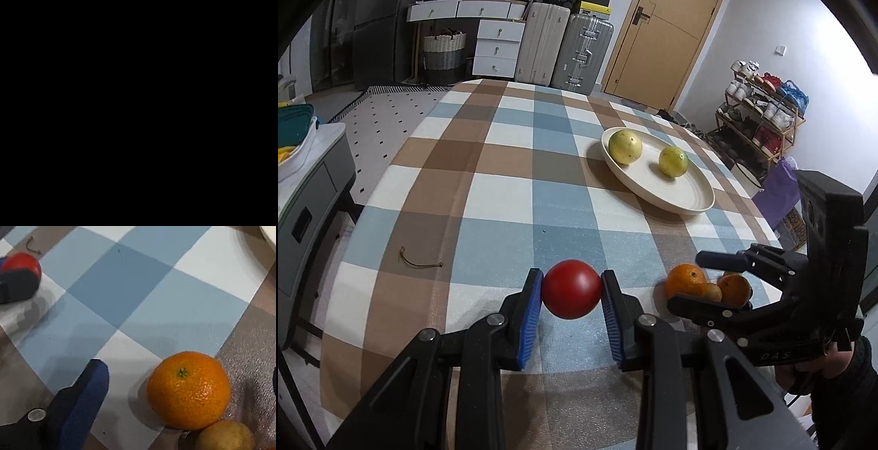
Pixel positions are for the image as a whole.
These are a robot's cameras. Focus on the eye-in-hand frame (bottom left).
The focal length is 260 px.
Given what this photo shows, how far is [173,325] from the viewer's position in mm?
170

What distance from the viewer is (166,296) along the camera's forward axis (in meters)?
0.18

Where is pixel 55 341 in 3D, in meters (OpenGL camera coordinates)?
(-0.064, -0.004, -0.190)

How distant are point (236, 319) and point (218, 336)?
18mm

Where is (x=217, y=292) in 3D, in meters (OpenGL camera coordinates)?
(0.056, 0.032, -0.172)

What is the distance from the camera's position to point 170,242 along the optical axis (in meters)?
0.21

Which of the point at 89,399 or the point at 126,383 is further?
the point at 126,383

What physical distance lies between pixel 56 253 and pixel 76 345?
0.378 ft

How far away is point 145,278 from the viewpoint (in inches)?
7.71

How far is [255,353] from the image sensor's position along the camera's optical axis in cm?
14.4

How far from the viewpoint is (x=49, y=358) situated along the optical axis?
0.18 meters

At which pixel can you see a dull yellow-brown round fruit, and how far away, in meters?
(223, 445), 0.106 meters

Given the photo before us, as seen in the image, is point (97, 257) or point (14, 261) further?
point (97, 257)

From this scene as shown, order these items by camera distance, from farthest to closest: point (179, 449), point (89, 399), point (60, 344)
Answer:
1. point (60, 344)
2. point (179, 449)
3. point (89, 399)

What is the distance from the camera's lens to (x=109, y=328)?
7.18 inches

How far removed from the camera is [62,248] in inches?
9.62

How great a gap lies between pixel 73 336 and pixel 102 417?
0.214 feet

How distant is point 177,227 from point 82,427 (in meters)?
0.19
